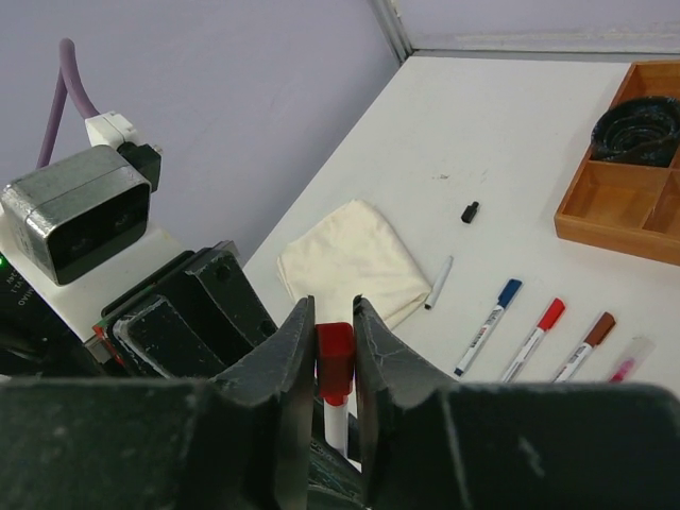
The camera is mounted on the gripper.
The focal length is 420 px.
Query: Camera distance of point [667, 202]? Use inches.
Result: 18.2
Query: Estimate the camera's range to point [298, 255]. Use inches.
Result: 27.5
Query: Give the depth of point [233, 140] relative to the camera. Use inches.
Result: 29.8
Query: Who is nearer to the camera, point [121, 90] or point [206, 322]?
Result: point [206, 322]
Query: Taking 65 inches as the threshold, is point [232, 43] beyond it from the camera? Write 1 for yes and 0 for no.
Result: 0
Query: If I'm looking through this camera, how far away is point [417, 207]? Use inches.
Result: 26.0
Query: Could you tell me how far apart point [417, 207] and point [232, 43] really are? Use inches.
Result: 16.3
